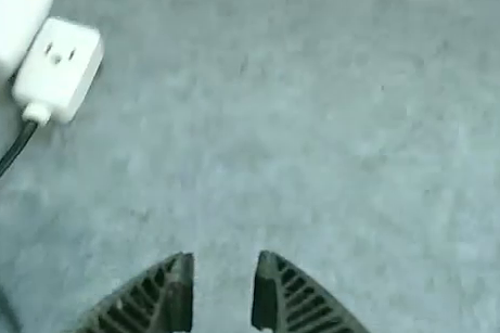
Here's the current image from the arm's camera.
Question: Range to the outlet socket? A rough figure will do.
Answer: I'd say 0.23 m.

